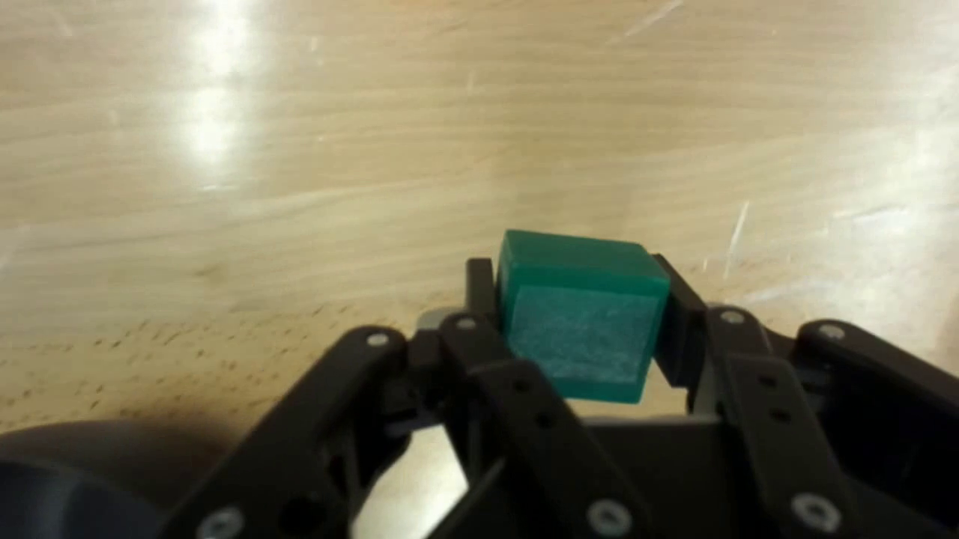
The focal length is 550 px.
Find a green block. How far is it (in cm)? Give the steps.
Position in the image: (585, 337)
Edge pixels: (500, 309), (660, 327)
Apparent size = √((660 − 500)² + (327 − 309)²) = 161 px
Actual size ≈ 4.0 cm
Distance from the camera = focal length × actual size ÷ apparent size = 550 × 4.0 ÷ 161 = 13.7 cm
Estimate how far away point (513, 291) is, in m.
0.138
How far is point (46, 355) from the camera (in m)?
0.240
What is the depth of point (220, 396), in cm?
23.2
